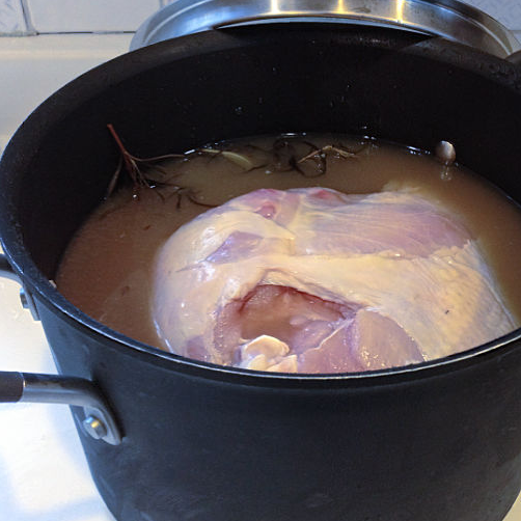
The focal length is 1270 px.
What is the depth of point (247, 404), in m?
0.486
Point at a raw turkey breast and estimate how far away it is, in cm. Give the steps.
Position in the image: (324, 284)
Edge pixels: (156, 284), (495, 284)
Span in the image = 495 - 156 = 339 px
True span ≈ 15.7 cm
Distance = focal length × true span / span in the image = 1270 × 15.7 / 339 = 58.8 cm
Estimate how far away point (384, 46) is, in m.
0.673
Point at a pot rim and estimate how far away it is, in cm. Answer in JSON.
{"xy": [268, 377], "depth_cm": 47.1}
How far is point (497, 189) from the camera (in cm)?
69.5
